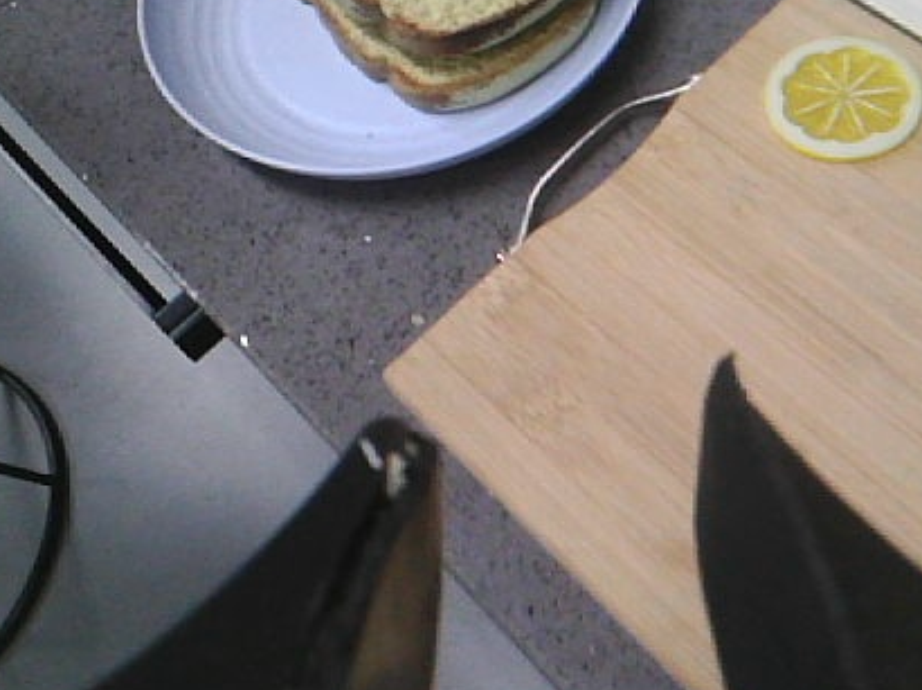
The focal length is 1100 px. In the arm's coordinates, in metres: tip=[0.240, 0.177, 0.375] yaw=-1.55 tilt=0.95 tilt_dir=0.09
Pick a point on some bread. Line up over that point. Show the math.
Bread: at (435, 82)
Spot straight below the gripper: below the picture
Offset right in the picture ≈ -0.072 m
Offset up in the picture ≈ 0.249 m
Picture right, in the arm's axes = (cos(yaw), sin(yaw)) = (cos(-1.55), sin(-1.55)) = (0.021, -1.000)
Picture up, in the arm's axes = (-sin(yaw), cos(yaw)) = (1.000, 0.021)
Move = offset right × picture right + offset up × picture up = -0.072 × (0.021, -1.000) + 0.249 × (1.000, 0.021) = (0.247, 0.077) m
Goal = tip + move = (0.240, 0.177) + (0.247, 0.077) = (0.487, 0.254) m
Distance to move = √(0.247² + 0.077²) = 0.259 m
Lined up to begin with (within 0.02 m)? 0.259 ≥ 0.02, so no
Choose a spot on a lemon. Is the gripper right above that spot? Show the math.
Lemon: at (844, 97)
Spot straight below the gripper: below the picture
Offset right in the picture ≈ 0.087 m
Offset up in the picture ≈ 0.224 m
Picture right, in the arm's axes = (cos(yaw), sin(yaw)) = (cos(-1.55), sin(-1.55)) = (0.021, -1.000)
Picture up, in the arm's axes = (-sin(yaw), cos(yaw)) = (1.000, 0.021)
Move = offset right × picture right + offset up × picture up = 0.087 × (0.021, -1.000) + 0.224 × (1.000, 0.021) = (0.226, -0.082) m
Goal = tip + move = (0.240, 0.177) + (0.226, -0.082) = (0.466, 0.095) m
Distance to move = √(0.226² + (-0.082)²) = 0.240 m
Lined up (within 0.02 m)? 0.240 ≥ 0.02, so no
